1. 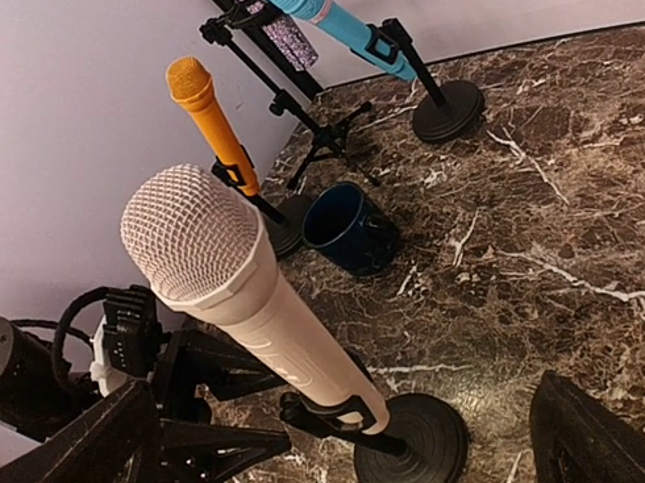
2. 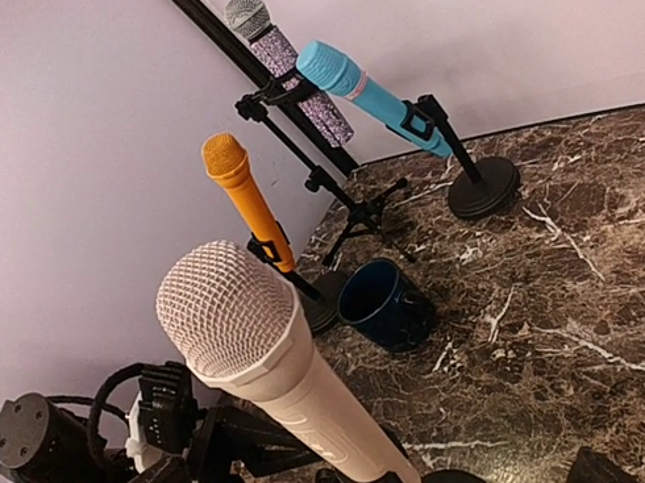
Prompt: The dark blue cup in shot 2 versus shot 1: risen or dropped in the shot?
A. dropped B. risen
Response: A.

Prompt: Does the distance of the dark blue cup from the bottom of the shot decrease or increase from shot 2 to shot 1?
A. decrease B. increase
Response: B.

